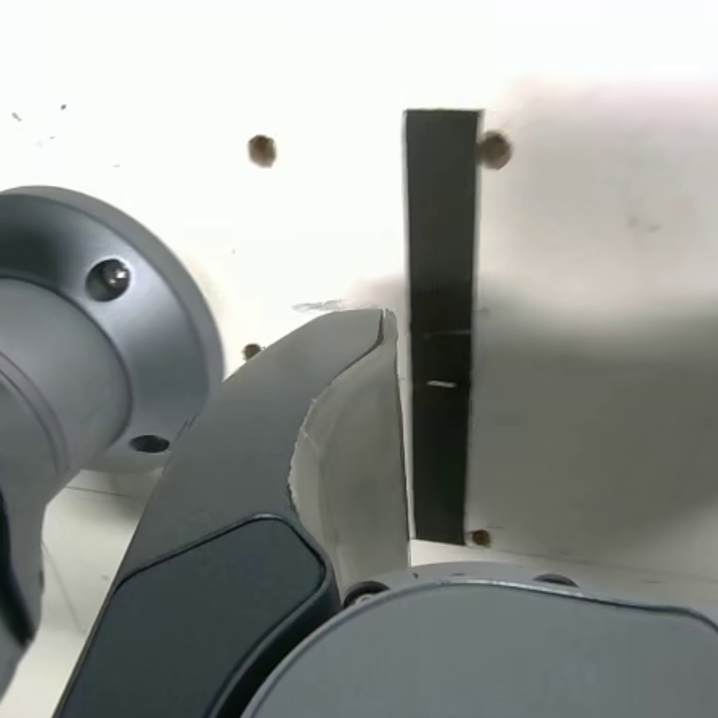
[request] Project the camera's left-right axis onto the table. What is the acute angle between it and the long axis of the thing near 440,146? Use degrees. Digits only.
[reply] 86
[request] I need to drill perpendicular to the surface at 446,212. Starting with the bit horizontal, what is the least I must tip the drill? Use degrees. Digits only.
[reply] 90
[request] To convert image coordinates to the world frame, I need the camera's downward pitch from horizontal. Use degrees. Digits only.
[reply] 58
